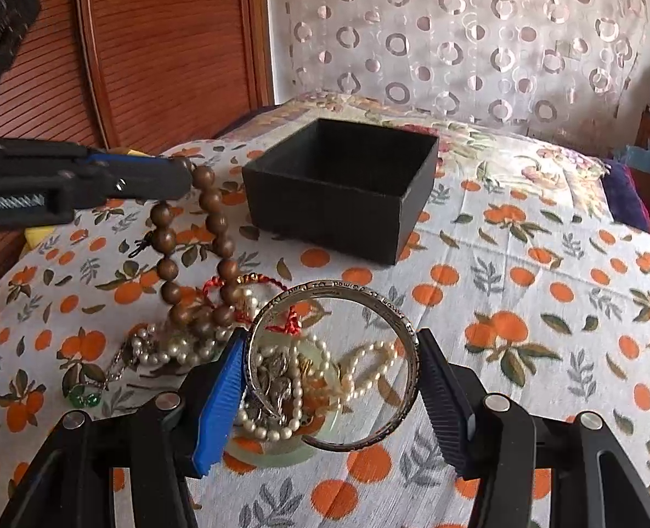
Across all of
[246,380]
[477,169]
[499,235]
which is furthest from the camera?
[477,169]

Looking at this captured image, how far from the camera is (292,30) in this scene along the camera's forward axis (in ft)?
6.168

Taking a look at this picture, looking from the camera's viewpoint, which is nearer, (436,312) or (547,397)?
(547,397)

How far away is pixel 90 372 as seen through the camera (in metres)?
0.178

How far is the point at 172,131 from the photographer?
0.976 metres

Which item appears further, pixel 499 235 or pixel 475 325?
pixel 499 235

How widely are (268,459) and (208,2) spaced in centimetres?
130.0

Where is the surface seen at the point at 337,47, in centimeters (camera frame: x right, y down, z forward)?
(7.5, -139.3, 185.7)

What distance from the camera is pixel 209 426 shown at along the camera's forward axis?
74mm

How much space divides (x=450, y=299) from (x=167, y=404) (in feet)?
0.614

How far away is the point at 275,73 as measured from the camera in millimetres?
2130

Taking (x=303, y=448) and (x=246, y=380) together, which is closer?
(x=246, y=380)

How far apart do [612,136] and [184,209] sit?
89.20 inches

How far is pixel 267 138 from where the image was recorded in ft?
3.299

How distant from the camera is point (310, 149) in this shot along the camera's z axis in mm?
324

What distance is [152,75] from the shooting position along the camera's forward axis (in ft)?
2.666

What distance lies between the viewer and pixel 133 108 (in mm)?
798

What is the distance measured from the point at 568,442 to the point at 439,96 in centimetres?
215.4

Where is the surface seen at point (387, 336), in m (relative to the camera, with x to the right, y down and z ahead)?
(0.037, 0.044, 0.196)

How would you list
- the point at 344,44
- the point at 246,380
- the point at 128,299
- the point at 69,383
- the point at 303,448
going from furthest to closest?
the point at 344,44
the point at 128,299
the point at 69,383
the point at 303,448
the point at 246,380

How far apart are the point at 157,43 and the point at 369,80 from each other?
1.495 metres

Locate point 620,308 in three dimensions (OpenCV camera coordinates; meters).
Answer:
(0.231, 0.038, 0.188)

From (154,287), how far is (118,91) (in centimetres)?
83.3
